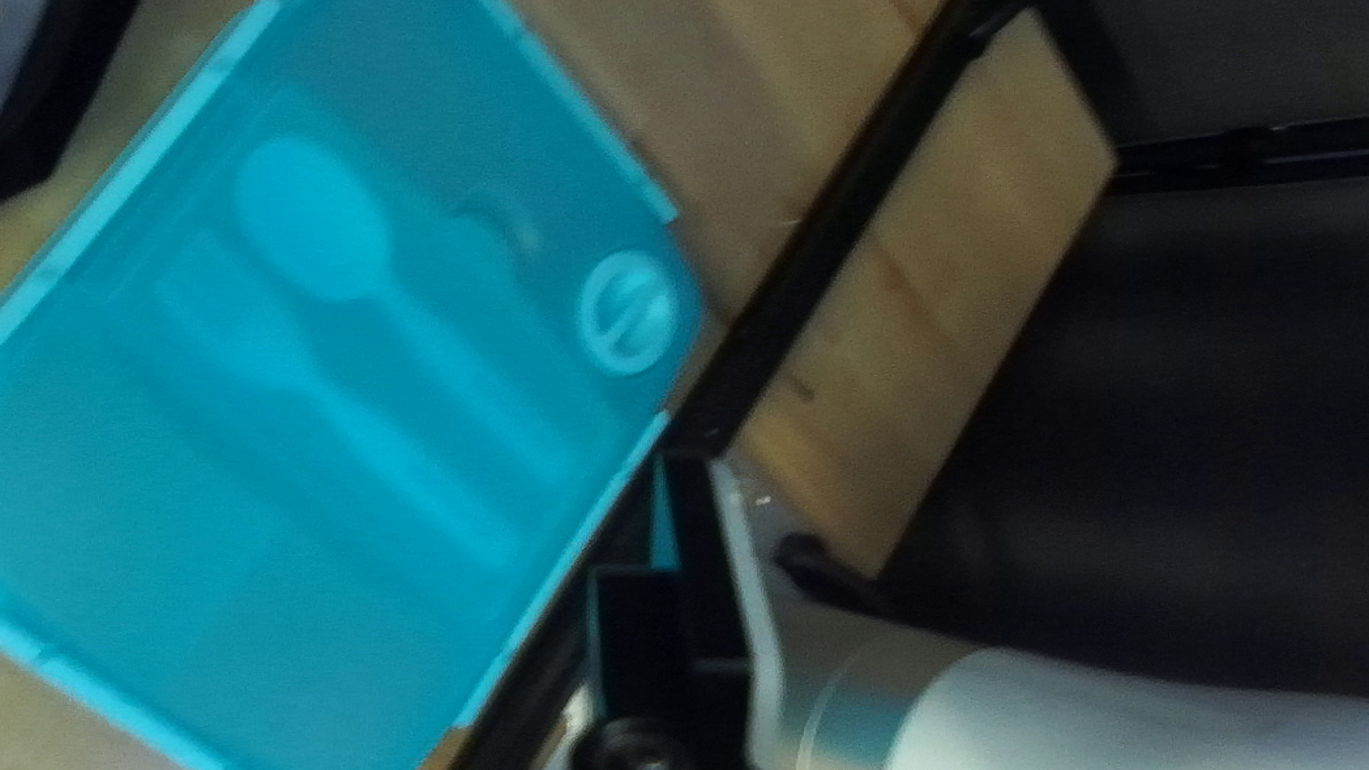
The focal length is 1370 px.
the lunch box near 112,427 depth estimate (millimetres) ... 371
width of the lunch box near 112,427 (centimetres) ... 19.4
